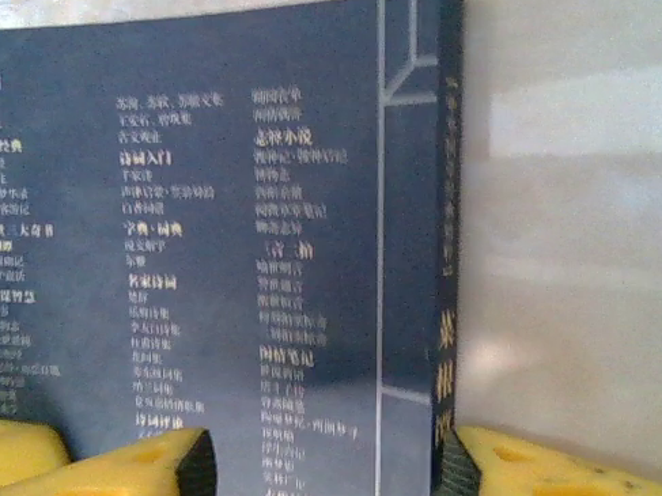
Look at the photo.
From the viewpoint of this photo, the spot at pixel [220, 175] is 102 mm away.
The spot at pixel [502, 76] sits 84 mm from the camera.
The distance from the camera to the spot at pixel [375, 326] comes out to 92 mm.
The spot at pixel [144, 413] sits 114 mm from the camera.
